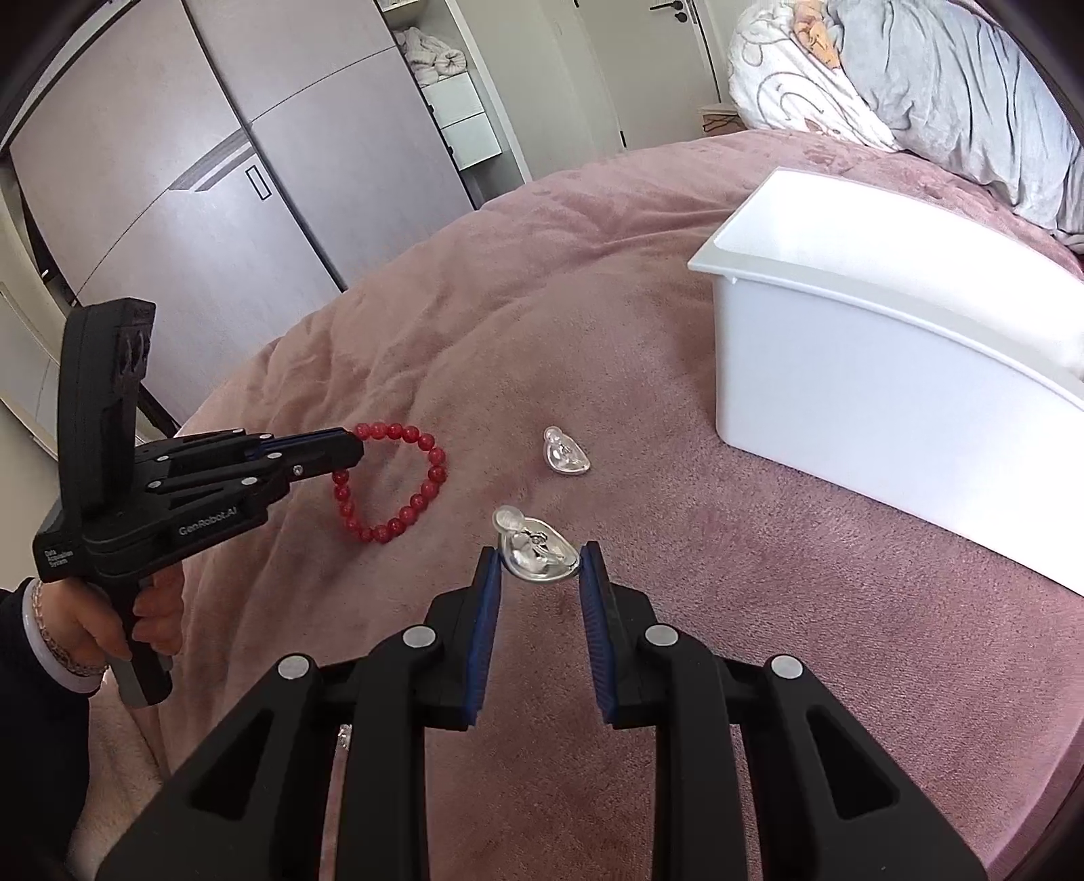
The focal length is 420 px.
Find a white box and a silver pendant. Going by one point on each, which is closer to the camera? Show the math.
White box: pixel (898, 393), depth ≈ 10.0 cm
Silver pendant: pixel (536, 551), depth ≈ 13.9 cm
Comparison: 10.0 < 13.9
Closer: white box
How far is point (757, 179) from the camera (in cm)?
35.1
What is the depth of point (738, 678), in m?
0.068
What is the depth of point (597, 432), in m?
0.214
